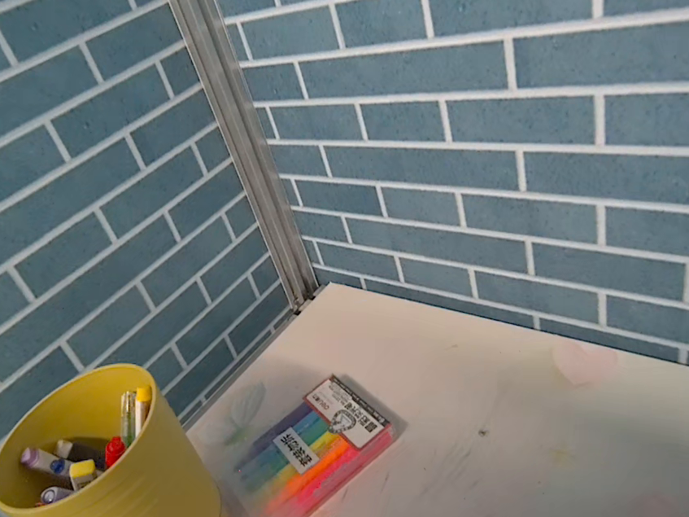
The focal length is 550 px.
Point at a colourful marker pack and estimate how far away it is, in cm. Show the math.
Position in the image: (333, 434)
Endpoints: (245, 509), (368, 402)
Apparent size = √((368 - 245)² + (509 - 402)²) = 163 px
Real size ≈ 14.2 cm
Distance = focal length · real size / apparent size = 550 · 14.2 / 163 = 47.9 cm
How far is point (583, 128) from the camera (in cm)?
41.0
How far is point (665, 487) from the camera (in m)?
0.387
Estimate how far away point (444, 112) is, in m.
0.475
